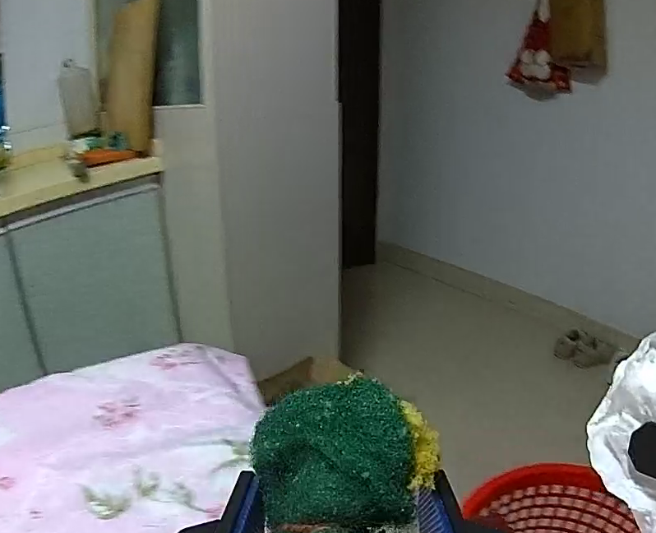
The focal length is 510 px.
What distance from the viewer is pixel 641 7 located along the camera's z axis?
1382mm

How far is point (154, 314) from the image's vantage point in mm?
1251

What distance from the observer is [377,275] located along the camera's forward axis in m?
2.480

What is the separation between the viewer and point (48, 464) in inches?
13.05

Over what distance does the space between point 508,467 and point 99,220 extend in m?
1.213

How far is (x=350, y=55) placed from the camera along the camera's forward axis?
2.207m

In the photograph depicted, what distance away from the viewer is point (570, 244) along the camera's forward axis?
1884mm

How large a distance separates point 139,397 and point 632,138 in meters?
1.815

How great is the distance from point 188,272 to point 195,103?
41.0 cm

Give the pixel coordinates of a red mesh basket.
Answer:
(569, 525)

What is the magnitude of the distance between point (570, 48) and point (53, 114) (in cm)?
174.1

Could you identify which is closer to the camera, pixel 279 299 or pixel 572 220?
pixel 279 299

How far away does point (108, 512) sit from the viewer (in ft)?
0.962

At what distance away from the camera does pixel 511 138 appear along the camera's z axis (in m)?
1.964

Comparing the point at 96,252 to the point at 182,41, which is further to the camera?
the point at 96,252

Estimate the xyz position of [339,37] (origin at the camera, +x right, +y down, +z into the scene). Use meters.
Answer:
(0.049, -1.051, 2.144)

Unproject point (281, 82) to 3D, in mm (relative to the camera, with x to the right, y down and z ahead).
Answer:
(-95, -384, 1000)

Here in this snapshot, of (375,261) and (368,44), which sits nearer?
(368,44)
